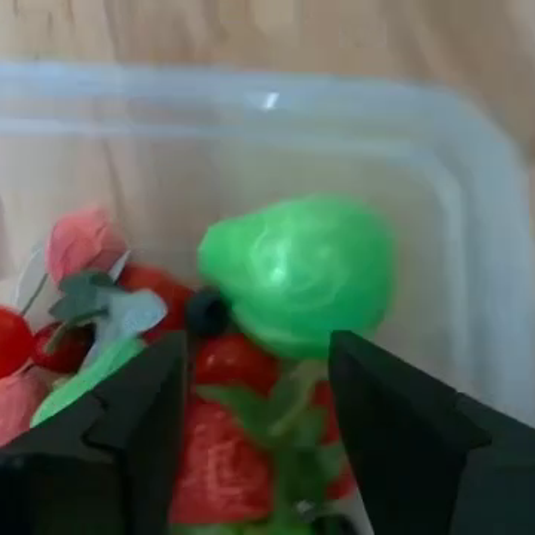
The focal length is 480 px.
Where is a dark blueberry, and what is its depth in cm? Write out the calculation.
Position in the image: (208, 309)
Edge pixels: (207, 289), (207, 336)
Apparent span = 336 - 289 = 47 px
Actual span ≈ 1.4 cm
Distance from the camera = focal length · actual span / apparent span = 480 · 1.4 / 47 = 14.3 cm
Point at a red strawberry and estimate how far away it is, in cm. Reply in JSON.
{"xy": [225, 477], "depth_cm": 11.8}
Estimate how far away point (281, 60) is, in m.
0.194
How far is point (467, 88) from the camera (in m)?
0.188
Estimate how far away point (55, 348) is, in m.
0.145
